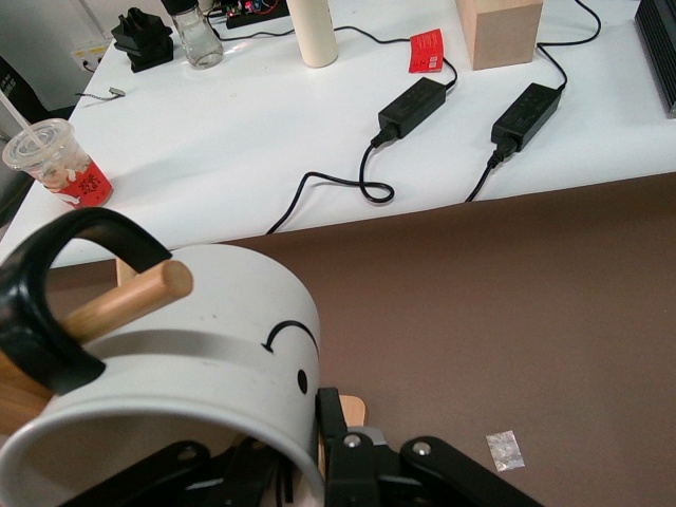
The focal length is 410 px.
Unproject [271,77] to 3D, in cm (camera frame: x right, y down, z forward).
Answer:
(-12.9, -33.6, 75.7)

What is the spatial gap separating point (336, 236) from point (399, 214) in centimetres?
8.5

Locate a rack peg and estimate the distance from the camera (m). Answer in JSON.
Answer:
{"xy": [125, 301], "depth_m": 0.100}

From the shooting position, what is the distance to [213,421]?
11.1cm

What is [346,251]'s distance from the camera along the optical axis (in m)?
0.50

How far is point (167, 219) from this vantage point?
59.4cm

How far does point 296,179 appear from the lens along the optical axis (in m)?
0.59

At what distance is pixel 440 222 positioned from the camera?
1.643 feet

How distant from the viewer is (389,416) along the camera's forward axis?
0.39 metres

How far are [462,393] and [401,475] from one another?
0.30 metres

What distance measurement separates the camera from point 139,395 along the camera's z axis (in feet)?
0.35

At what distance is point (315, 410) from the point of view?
0.14m

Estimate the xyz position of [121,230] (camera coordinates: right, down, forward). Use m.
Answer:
(-0.076, -0.010, 0.141)

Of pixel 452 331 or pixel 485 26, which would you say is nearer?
pixel 452 331

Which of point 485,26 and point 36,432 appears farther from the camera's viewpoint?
point 485,26

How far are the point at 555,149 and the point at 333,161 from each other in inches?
11.92

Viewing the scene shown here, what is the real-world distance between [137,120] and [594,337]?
795 mm

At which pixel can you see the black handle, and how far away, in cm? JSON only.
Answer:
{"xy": [23, 301], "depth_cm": 10.0}

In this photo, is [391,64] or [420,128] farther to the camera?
[391,64]
